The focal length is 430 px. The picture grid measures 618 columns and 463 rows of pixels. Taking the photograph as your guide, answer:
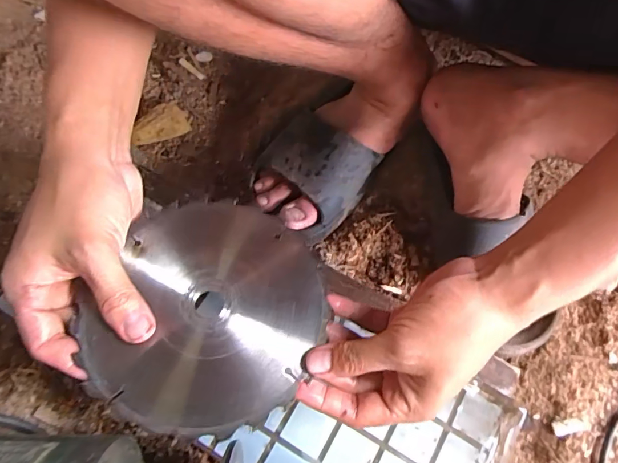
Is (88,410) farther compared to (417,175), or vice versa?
(417,175)

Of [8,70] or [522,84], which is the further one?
[8,70]

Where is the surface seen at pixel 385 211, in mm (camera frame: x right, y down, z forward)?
(84, -21, 467)

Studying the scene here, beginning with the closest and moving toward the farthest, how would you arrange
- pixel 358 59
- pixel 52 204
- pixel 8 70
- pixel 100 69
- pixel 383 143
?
pixel 52 204, pixel 100 69, pixel 358 59, pixel 383 143, pixel 8 70

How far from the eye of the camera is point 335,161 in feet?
1.43

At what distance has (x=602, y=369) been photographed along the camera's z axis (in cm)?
40.6

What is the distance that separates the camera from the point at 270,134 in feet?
1.65

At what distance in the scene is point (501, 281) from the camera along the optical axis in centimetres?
25.7

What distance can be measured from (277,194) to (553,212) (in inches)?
10.17

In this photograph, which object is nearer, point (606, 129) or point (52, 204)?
point (52, 204)

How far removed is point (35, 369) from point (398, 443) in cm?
31.8

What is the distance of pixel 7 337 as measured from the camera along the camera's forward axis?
416 mm

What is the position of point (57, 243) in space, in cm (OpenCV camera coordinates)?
(-15.3, 0.7, 27.2)

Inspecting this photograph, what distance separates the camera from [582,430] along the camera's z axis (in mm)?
383

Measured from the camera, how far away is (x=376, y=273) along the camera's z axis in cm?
45.0

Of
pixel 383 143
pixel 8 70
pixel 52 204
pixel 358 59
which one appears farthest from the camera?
pixel 8 70

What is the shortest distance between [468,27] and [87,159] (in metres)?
0.30

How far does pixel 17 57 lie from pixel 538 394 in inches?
27.49

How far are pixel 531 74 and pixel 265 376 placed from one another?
323 millimetres

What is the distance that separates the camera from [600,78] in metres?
0.33

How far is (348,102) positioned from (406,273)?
0.19 meters

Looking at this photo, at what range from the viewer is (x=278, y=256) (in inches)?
13.03

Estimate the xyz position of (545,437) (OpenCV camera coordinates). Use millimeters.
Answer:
(218, 190, 387)
